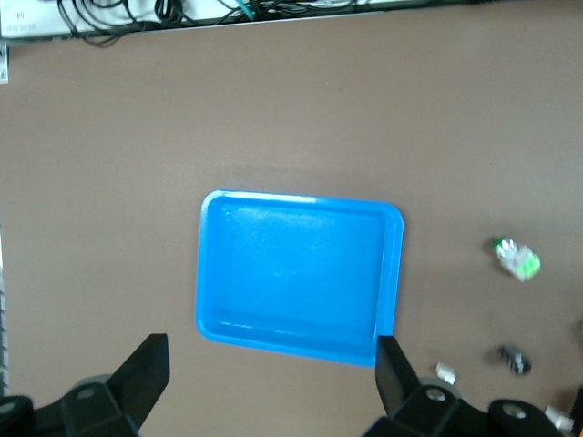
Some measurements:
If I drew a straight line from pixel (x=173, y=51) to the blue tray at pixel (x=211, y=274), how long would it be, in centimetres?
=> 39.9
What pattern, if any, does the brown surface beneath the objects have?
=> Plain, with no pattern
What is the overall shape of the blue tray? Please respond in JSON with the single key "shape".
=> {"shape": "rounded rectangle"}
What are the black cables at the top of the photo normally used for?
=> They are normally used to carry electrical power or signals between devices.
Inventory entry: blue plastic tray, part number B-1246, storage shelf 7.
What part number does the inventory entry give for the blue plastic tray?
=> The part number given for the tray is B-1246.
